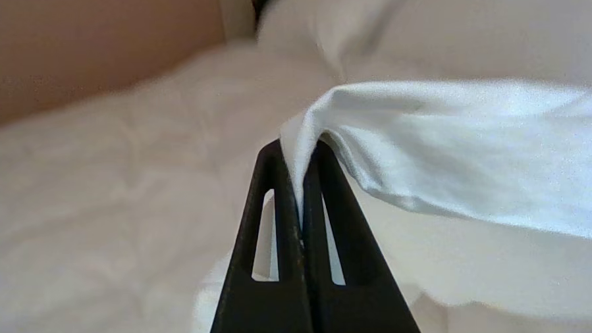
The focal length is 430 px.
In this image, the depth of the surface at 2,298 is roughly 69.9 cm.
Looking through the camera, the surface at 535,45 is about 72.0 cm away.
Measured from the camera, the farther of the surface at 181,324 and the surface at 500,51 is the surface at 500,51.
The distance of the surface at 500,51 from the surface at 143,2 is about 201.5 cm.
Of the surface at 143,2 and the surface at 35,320, the one farther from the camera is the surface at 143,2.
From the look of it, the surface at 181,313 is 57.6 cm from the camera.
